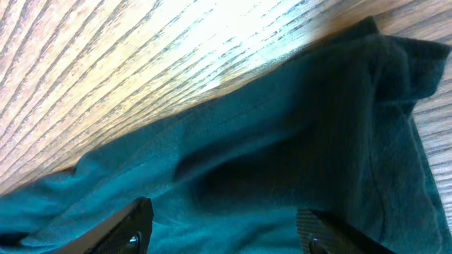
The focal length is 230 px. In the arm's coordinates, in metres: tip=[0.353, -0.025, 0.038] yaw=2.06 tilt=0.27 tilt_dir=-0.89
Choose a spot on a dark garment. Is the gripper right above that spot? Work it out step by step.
Dark garment: at (304, 142)
Going straight down, the gripper lands at: (242, 158)
Offset right in the picture ≈ 0.030 m
Offset up in the picture ≈ 0.016 m
Picture right, in the arm's axes = (cos(yaw), sin(yaw)) = (cos(2.06), sin(2.06)) = (-0.470, 0.883)
Picture up, in the arm's axes = (-sin(yaw), cos(yaw)) = (-0.883, -0.470)
Move = offset right · picture right + offset up · picture up = 0.030 · (-0.470, 0.883) + 0.016 · (-0.883, -0.470) = (-0.028, 0.019) m
Target = tip + move = (0.353, -0.025) + (-0.028, 0.019) = (0.325, -0.006) m
Distance to move = √((-0.028)² + 0.019²) = 0.034 m
Lined up (within 0.02 m)? 0.034 ≥ 0.02, so no
